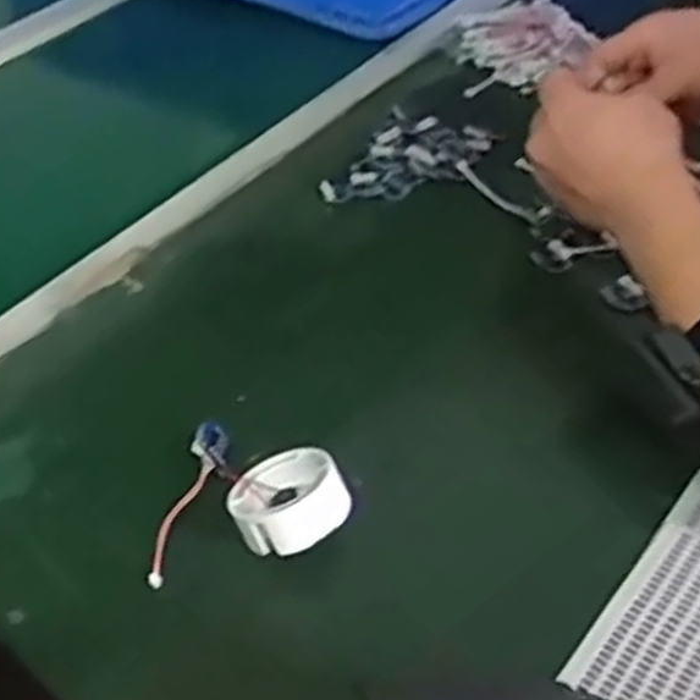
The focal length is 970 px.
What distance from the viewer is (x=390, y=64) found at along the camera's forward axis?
35.93 inches

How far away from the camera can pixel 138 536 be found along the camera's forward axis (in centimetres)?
47.3

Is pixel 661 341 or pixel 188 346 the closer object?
pixel 661 341

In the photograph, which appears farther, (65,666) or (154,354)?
(154,354)

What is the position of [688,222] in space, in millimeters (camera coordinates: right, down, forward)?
(174, -63, 566)

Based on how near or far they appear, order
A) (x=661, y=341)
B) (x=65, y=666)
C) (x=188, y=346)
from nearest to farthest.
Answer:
(x=65, y=666), (x=661, y=341), (x=188, y=346)

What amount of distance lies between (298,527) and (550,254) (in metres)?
0.318

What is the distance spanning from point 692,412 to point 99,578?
30.3cm

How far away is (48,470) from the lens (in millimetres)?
506

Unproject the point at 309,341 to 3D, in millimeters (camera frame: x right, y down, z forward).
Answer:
(-27, -3, 598)

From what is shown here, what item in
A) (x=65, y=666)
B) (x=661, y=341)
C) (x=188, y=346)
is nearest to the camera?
(x=65, y=666)

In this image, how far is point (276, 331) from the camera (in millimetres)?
600

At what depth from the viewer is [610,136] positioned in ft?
1.991

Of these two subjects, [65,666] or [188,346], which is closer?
[65,666]

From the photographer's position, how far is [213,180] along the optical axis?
2.556 feet

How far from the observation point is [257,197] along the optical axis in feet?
2.264

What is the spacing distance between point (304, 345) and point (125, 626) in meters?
0.225

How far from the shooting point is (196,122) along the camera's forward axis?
3.768 ft

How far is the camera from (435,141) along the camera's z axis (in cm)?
79.0

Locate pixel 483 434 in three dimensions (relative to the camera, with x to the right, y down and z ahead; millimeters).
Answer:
(71, 49, 553)

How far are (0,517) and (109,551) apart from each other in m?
0.065

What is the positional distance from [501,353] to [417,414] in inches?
2.43

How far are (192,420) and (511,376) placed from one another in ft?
0.601
